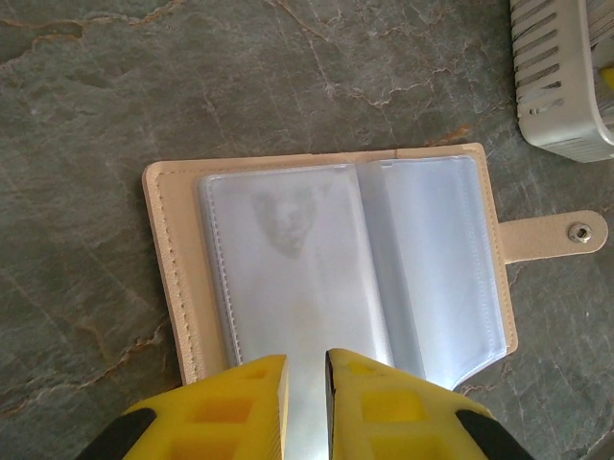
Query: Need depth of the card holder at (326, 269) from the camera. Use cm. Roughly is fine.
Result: 13
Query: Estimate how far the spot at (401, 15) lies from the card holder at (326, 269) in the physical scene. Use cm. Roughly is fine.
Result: 13
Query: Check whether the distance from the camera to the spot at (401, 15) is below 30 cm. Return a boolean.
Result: True
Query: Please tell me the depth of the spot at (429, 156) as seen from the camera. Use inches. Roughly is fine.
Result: 7
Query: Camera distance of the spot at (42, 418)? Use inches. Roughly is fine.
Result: 4
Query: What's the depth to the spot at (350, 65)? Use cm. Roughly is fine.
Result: 15
